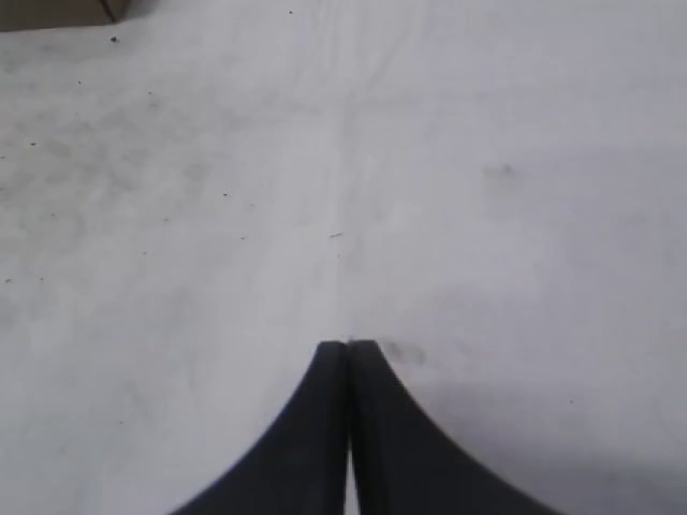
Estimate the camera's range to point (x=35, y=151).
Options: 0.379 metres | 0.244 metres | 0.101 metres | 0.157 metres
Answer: 0.244 metres
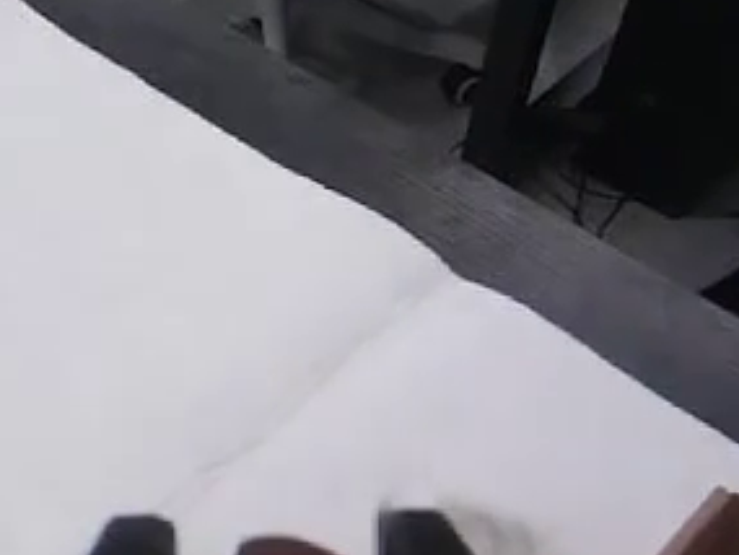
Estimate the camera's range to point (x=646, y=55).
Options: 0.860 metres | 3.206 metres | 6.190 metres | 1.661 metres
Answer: 1.661 metres
